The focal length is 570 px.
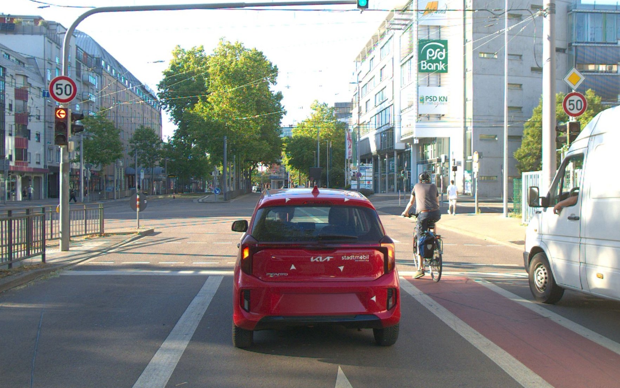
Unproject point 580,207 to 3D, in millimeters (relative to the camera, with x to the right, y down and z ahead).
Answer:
(3349, 163, 6919)

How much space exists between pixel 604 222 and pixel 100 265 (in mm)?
8719

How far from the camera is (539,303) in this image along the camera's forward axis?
766cm

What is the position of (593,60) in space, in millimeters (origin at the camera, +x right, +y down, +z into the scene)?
(32554, -14636, 64027)

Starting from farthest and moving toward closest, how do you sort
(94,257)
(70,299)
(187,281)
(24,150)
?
(24,150) > (94,257) > (187,281) > (70,299)

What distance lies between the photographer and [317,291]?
16.6 feet

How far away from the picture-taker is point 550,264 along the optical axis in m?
7.79

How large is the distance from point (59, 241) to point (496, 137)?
5371 centimetres

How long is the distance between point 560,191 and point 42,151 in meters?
79.5

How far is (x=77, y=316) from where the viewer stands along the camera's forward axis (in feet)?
22.3

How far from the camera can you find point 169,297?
792 cm

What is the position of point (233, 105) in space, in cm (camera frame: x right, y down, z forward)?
(-827, -909, 6145)

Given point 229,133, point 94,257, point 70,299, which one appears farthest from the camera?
point 229,133

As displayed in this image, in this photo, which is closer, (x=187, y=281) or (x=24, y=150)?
(x=187, y=281)

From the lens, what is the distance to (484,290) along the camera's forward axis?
8.64 metres

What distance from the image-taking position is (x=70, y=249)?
13.4m

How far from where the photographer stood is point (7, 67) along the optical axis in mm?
66007

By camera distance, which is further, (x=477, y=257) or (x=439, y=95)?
(x=439, y=95)

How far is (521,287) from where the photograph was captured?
29.6ft

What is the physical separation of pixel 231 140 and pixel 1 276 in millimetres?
54972

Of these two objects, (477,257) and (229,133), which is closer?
(477,257)

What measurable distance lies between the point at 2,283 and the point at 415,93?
61.6 meters

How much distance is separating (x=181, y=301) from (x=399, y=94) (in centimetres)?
7025
